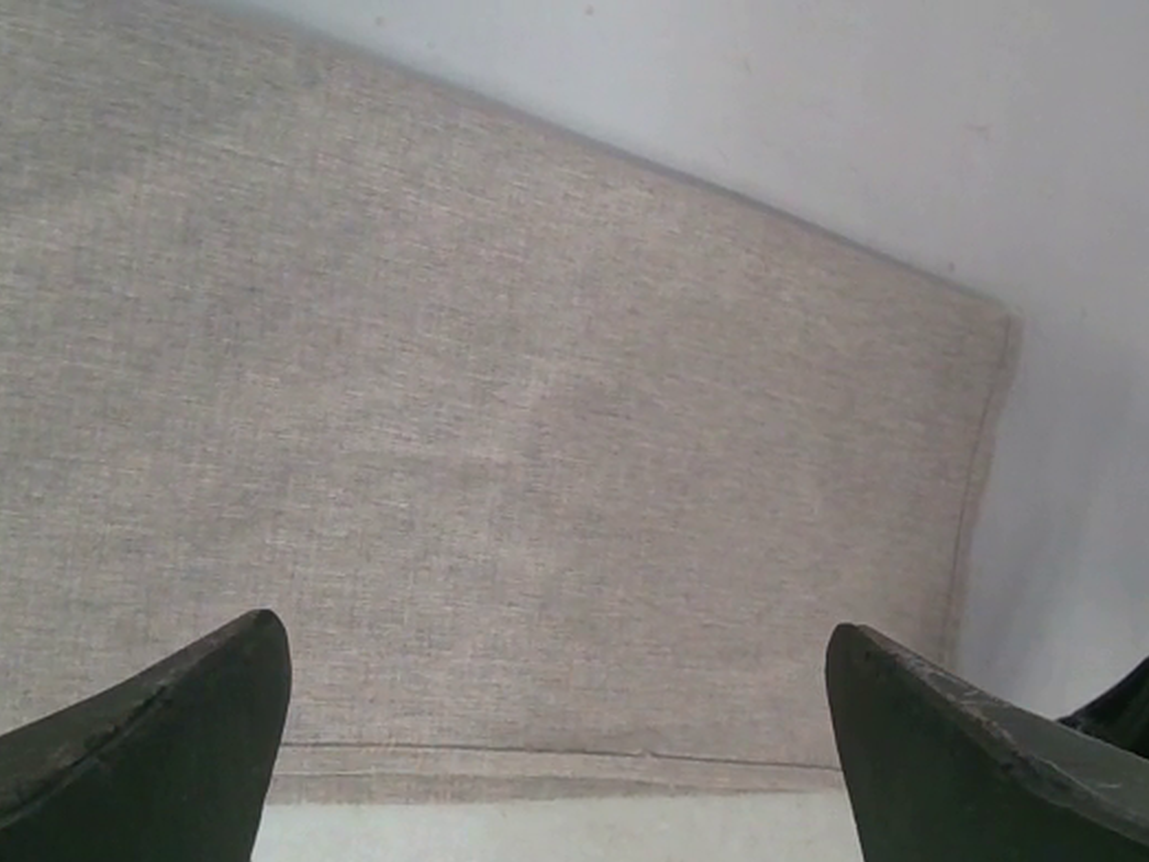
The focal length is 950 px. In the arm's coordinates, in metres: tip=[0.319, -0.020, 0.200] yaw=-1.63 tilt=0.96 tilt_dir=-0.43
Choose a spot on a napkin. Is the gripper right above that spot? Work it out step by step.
Napkin: at (284, 399)
Spot straight below the gripper: (295, 577)
Offset right in the image ≈ -0.003 m
Offset up in the image ≈ 0.059 m
Image right, in the arm's axes = (cos(yaw), sin(yaw)) = (cos(-1.63), sin(-1.63)) = (-0.059, -0.998)
Image up, in the arm's axes = (-sin(yaw), cos(yaw)) = (0.998, -0.059)
Move = offset right × image right + offset up × image up = -0.003 × (-0.059, -0.998) + 0.059 × (0.998, -0.059) = (0.059, 0.000) m
Goal = tip + move = (0.319, -0.020) + (0.059, 0.000) = (0.378, -0.020) m
Distance to move = √(0.059² + 0.000²) = 0.059 m
Lined up (within 0.02 m)? 0.059 ≥ 0.02, so no
